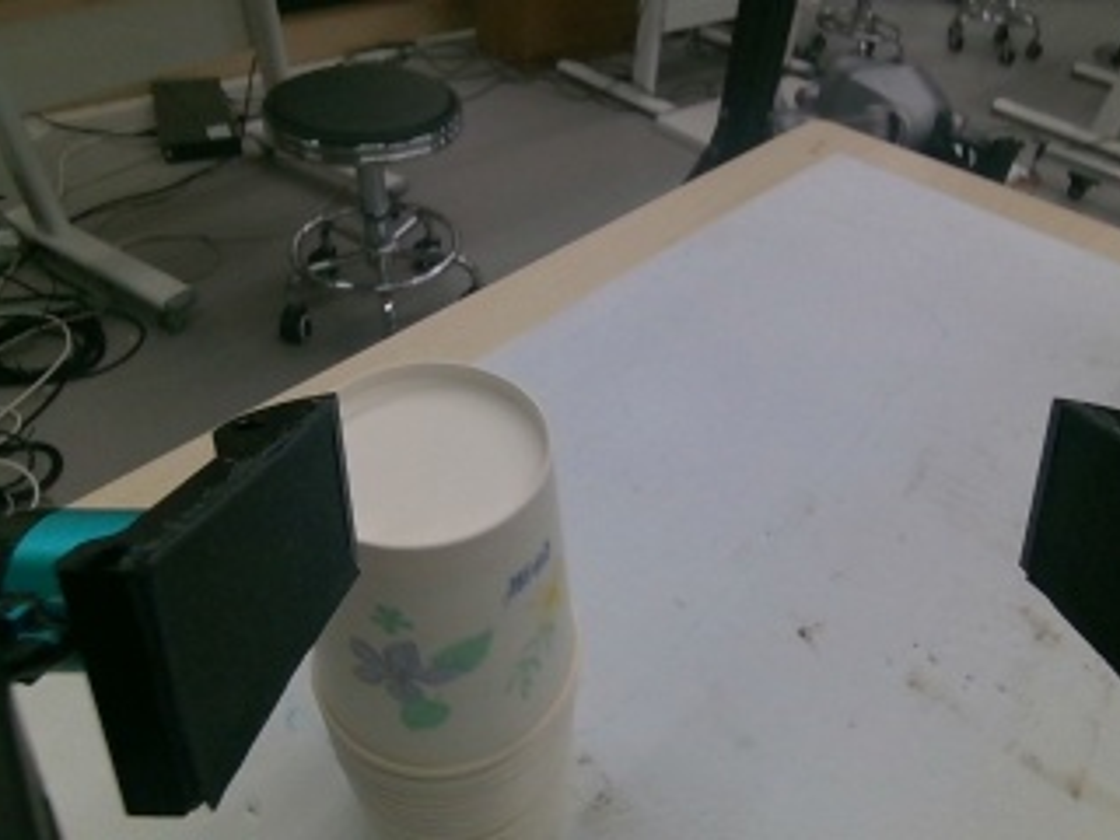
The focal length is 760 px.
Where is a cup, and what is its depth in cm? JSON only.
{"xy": [446, 649], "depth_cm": 16.0}
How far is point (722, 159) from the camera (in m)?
1.561
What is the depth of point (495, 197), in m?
1.841
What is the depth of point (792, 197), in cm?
66.3
